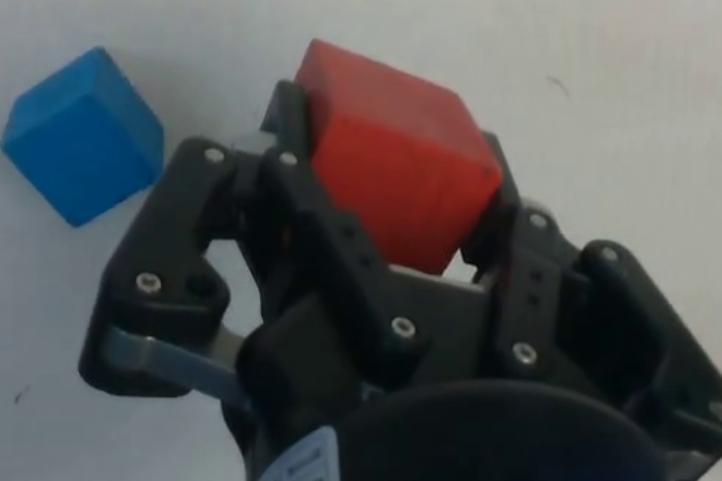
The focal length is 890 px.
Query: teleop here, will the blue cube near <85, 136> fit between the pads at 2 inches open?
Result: nope
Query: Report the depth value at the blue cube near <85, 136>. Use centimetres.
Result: 37.3 centimetres
